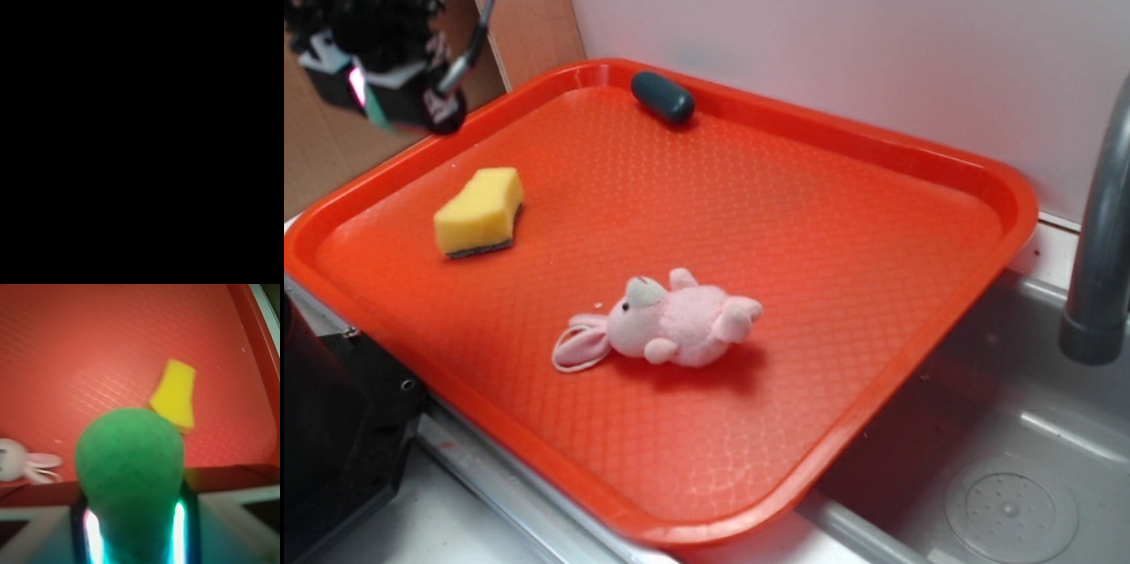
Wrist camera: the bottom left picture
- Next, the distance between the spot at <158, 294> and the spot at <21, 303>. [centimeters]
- 14.8 cm
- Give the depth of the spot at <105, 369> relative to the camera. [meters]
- 0.193 m
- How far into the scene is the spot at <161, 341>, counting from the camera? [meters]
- 0.202 m
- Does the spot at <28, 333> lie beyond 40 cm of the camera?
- no
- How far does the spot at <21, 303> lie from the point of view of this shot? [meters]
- 0.190 m
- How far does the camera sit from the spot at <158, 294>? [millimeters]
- 206 mm
